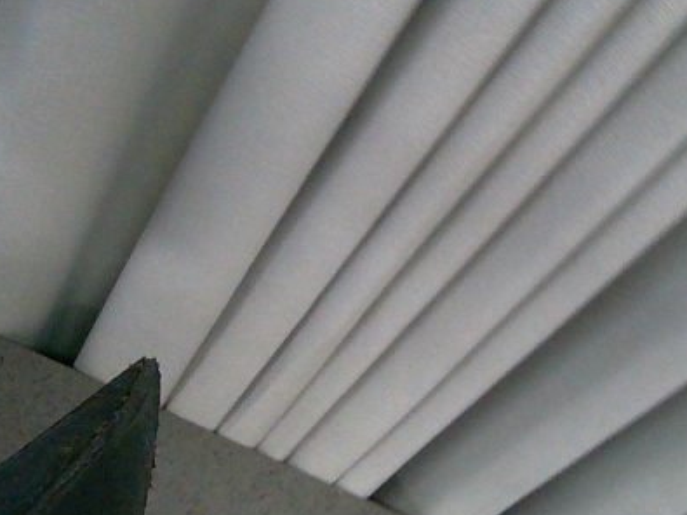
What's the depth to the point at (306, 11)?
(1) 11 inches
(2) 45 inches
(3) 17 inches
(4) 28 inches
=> (1) 11 inches
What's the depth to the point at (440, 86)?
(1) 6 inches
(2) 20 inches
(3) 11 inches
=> (3) 11 inches
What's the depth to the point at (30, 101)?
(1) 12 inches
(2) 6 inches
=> (1) 12 inches
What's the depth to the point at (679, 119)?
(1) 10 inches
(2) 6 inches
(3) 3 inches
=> (1) 10 inches
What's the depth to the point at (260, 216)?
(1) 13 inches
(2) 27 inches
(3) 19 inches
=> (1) 13 inches
